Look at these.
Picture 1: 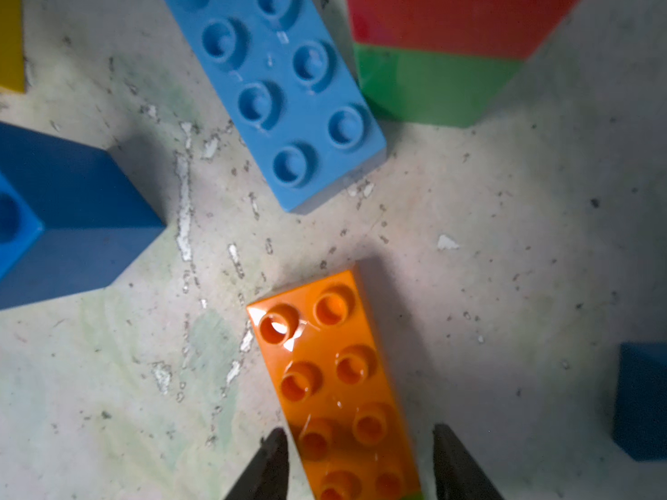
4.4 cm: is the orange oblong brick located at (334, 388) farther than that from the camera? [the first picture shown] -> yes
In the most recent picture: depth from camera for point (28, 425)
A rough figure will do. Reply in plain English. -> The scene depth at point (28, 425) is 12 cm.
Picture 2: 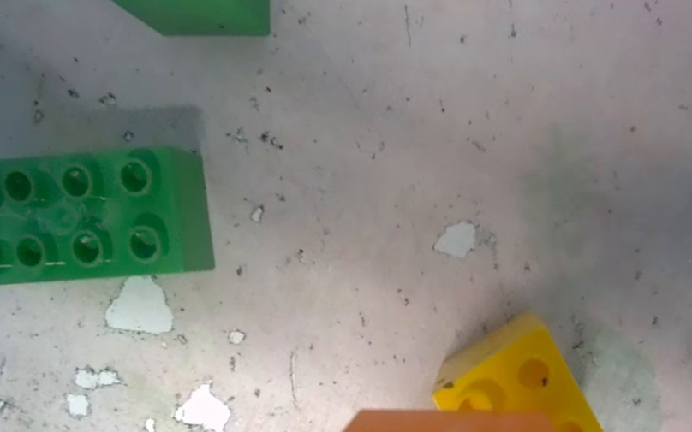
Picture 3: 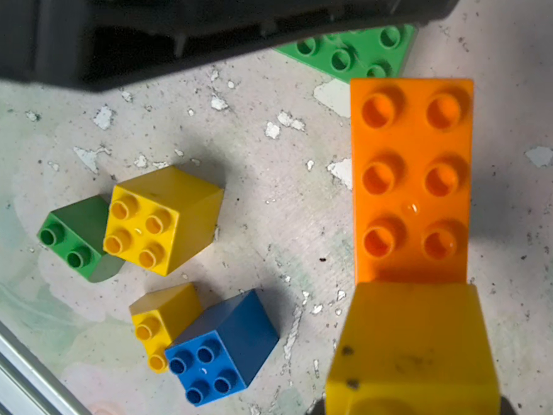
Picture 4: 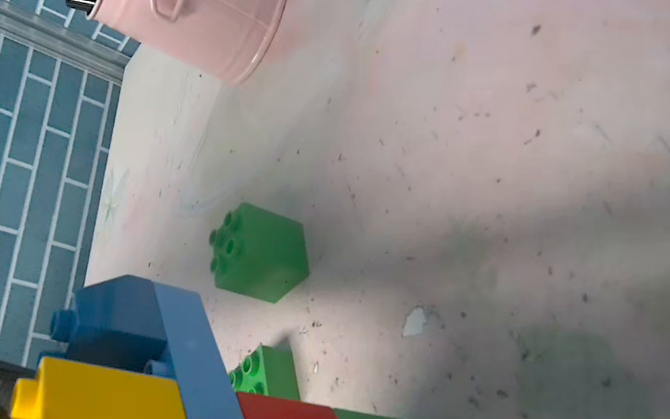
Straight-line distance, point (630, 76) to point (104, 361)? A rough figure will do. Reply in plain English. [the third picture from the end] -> The real-world distance between point (630, 76) and point (104, 361) is approximately 18 cm.
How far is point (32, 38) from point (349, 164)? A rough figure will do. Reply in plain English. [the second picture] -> Straight-line distance, point (32, 38) to point (349, 164): 10 cm.
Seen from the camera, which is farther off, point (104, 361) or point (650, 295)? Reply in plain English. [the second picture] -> Of point (104, 361) and point (650, 295), the one sitting further away is point (104, 361).
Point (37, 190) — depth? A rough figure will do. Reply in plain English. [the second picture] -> Point (37, 190) has a depth from the camera of 18 cm.
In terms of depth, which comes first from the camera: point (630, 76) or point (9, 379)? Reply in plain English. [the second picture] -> Of point (9, 379) and point (630, 76), the one nearer the lens is point (630, 76).
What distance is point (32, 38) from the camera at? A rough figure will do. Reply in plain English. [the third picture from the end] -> Relative to the camera, point (32, 38) sits at a depth of 20 cm.
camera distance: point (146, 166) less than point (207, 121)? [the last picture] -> no
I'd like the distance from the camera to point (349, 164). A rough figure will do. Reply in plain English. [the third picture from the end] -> From the lens, point (349, 164) is about 18 cm away.
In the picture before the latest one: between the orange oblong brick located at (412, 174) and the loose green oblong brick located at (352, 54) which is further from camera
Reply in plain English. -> Between the orange oblong brick located at (412, 174) and the loose green oblong brick located at (352, 54), the greater distance from the camera belongs to the loose green oblong brick.
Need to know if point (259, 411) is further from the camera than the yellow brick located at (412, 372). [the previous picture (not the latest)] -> yes
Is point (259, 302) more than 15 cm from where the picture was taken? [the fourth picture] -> yes
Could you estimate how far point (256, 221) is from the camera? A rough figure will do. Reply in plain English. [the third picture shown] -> Point (256, 221) appears at a camera distance of 24 cm.
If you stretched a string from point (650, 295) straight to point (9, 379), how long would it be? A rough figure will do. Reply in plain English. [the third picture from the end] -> The actual distance between point (650, 295) and point (9, 379) is close to 21 cm.
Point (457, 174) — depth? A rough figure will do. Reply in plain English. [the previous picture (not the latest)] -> In camera coordinates, point (457, 174) has a depth of 10 cm.
